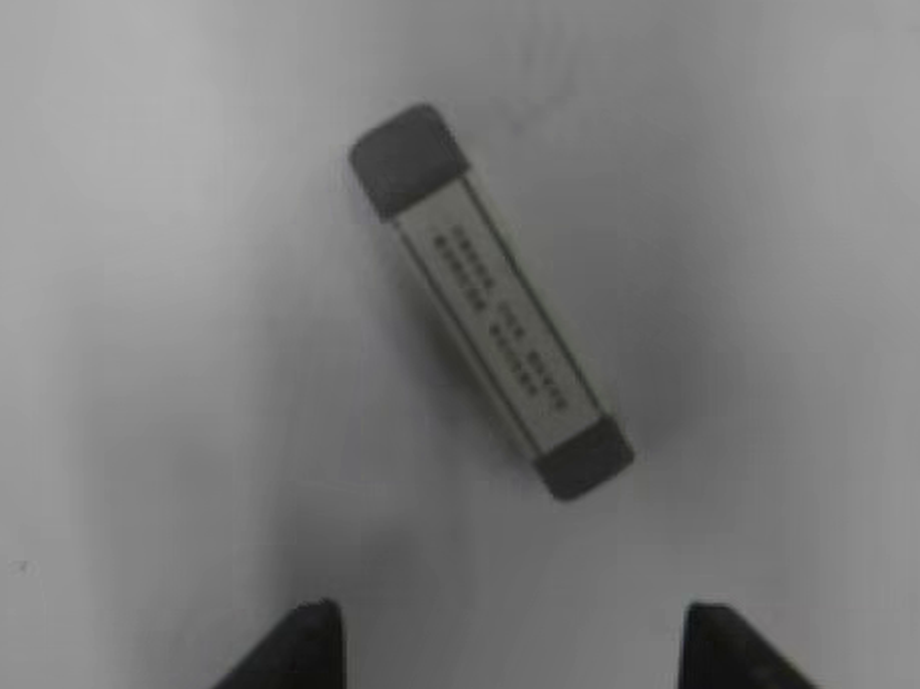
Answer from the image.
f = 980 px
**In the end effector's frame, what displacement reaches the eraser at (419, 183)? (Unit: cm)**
1.3 centimeters left, 5.3 centimeters up, 4.4 centimeters forward

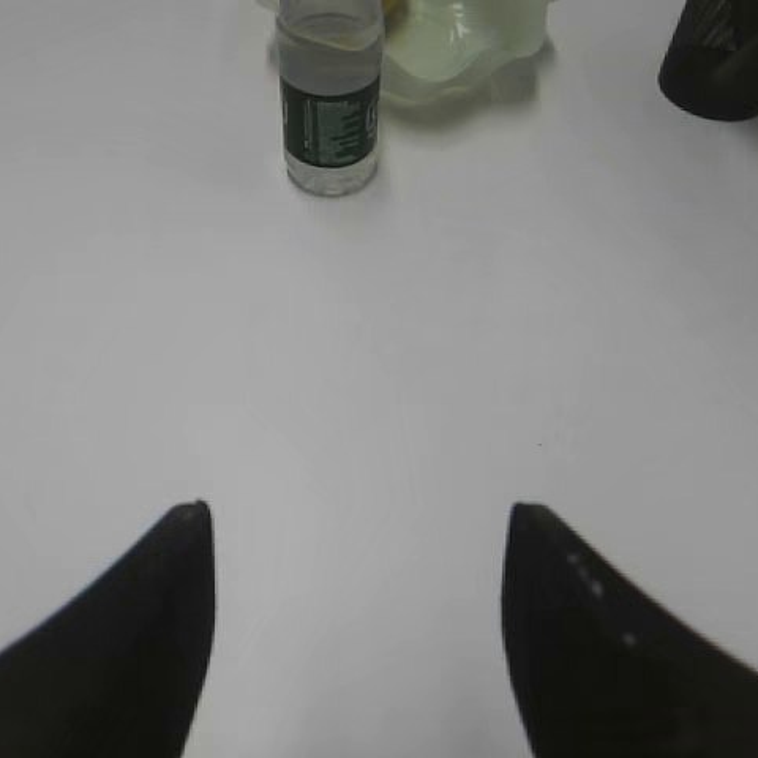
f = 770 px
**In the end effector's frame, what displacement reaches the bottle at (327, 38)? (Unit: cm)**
1.1 centimeters left, 7.9 centimeters up, 34.1 centimeters forward

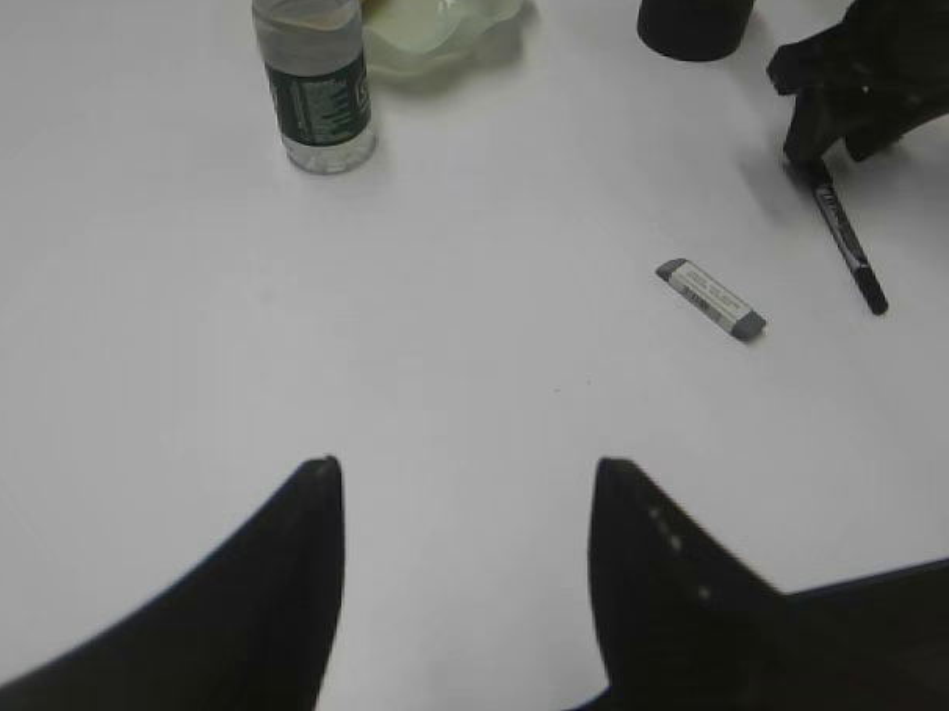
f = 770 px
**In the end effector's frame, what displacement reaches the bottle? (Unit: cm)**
7.9 centimeters left, 7.4 centimeters up, 33.9 centimeters forward

